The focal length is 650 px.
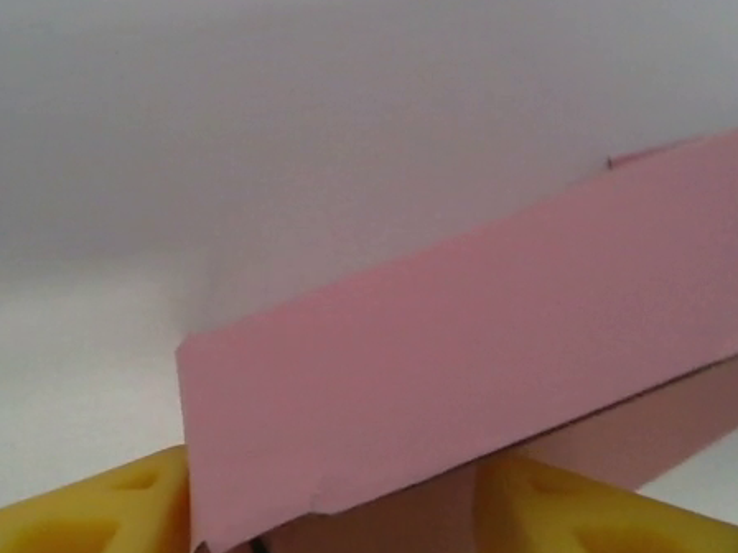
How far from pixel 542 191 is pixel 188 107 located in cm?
11.5

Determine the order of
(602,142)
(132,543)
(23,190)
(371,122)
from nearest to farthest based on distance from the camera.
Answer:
(132,543) → (23,190) → (371,122) → (602,142)

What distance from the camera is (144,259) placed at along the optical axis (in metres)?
0.181

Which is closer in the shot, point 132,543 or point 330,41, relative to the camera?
point 132,543

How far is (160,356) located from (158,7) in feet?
0.325

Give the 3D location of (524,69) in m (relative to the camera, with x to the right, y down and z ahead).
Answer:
(0.050, -0.067, 0.208)

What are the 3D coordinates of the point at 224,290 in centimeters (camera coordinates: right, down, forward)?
(-4.2, 0.4, 18.6)

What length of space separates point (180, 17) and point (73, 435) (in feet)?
0.398

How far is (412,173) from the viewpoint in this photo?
0.657ft

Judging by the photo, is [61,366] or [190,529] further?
[61,366]

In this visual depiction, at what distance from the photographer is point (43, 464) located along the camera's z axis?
0.176 metres

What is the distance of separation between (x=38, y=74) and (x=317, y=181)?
0.082 m

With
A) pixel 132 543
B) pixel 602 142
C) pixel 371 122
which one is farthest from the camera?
pixel 602 142

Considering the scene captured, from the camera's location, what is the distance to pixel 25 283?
0.173 m

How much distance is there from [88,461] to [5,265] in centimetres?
5.9

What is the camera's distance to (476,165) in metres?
0.206

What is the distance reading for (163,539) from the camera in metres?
0.075

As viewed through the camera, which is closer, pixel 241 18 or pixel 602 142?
pixel 241 18

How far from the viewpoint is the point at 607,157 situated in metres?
0.218

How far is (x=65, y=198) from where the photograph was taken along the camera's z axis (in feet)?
0.572

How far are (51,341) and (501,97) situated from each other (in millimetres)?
153

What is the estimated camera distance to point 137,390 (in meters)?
0.181

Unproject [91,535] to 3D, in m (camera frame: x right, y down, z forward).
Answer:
(-0.030, 0.028, 0.071)
